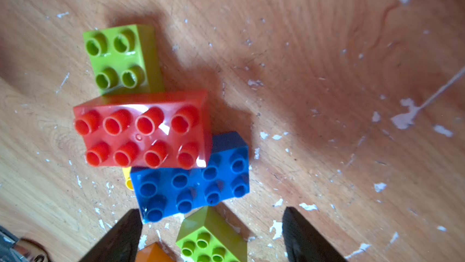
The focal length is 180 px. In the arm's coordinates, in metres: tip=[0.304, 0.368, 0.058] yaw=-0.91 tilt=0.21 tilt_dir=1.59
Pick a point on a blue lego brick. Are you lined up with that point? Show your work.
Blue lego brick: at (172, 191)
Going straight down, the gripper lands at: (217, 200)
Error right in the image ≈ -0.026 m
Error up in the image ≈ 0.005 m
Image right, in the arm's axes = (cos(yaw), sin(yaw)) = (cos(-0.91), sin(-0.91)) = (0.614, -0.790)
Image up, in the arm's axes = (-sin(yaw), cos(yaw)) = (0.790, 0.614)
Move = error right · image right + error up · image up = -0.026 · (0.614, -0.790) + 0.005 · (0.790, 0.614) = (-0.012, 0.024) m
Target = tip + move = (0.304, 0.368) + (-0.012, 0.024) = (0.292, 0.392) m
Length of the move = √((-0.012)² + 0.024²) = 0.027 m
Lined up (within 0.02 m)? 0.027 ≥ 0.02, so no
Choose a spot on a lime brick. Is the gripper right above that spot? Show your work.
Lime brick: at (121, 48)
Going straight down, the gripper lands at: (217, 200)
Error right in the image ≈ -0.053 m
Error up in the image ≈ 0.077 m
Image right, in the arm's axes = (cos(yaw), sin(yaw)) = (cos(-0.91), sin(-0.91)) = (0.614, -0.790)
Image up, in the arm's axes = (-sin(yaw), cos(yaw)) = (0.790, 0.614)
Move = error right · image right + error up · image up = -0.053 · (0.614, -0.790) + 0.077 · (0.790, 0.614) = (0.028, 0.089) m
Target = tip + move = (0.304, 0.368) + (0.028, 0.089) = (0.332, 0.457) m
Length of the move = √(0.028² + 0.089²) = 0.093 m
Lined up (within 0.02 m)? 0.093 ≥ 0.02, so no
